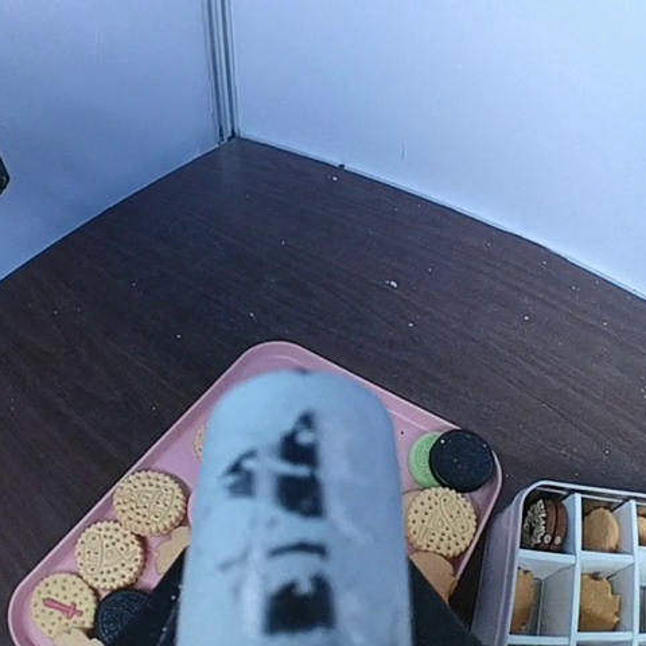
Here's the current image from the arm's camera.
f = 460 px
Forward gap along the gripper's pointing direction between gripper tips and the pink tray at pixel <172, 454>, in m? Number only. 0.184
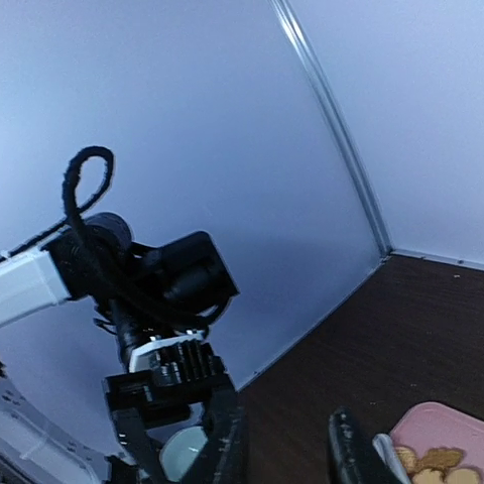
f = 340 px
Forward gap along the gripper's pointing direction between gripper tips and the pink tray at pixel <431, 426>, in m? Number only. 0.192
